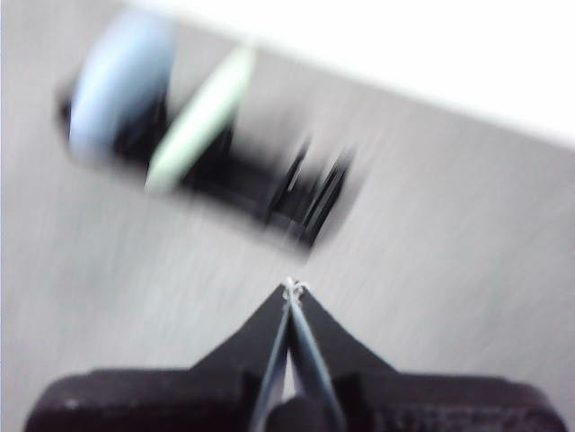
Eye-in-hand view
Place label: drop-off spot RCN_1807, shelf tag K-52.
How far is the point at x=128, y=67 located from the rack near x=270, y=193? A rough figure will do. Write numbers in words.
Twenty-four centimetres
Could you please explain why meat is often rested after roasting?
Resting lets the juices redistribute so the meat stays moist when it is cut.
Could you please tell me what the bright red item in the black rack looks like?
No red item; they're pale blue and green.
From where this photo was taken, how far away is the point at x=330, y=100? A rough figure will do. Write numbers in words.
Seventy-two centimetres
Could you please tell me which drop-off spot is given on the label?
The drop-off spot is RCN_1807.
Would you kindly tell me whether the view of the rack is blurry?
Yes, it's blurry.
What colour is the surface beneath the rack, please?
Grey.
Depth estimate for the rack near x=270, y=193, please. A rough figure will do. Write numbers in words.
Fifty-seven centimetres
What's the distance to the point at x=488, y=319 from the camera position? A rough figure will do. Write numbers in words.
Forty-nine centimetres
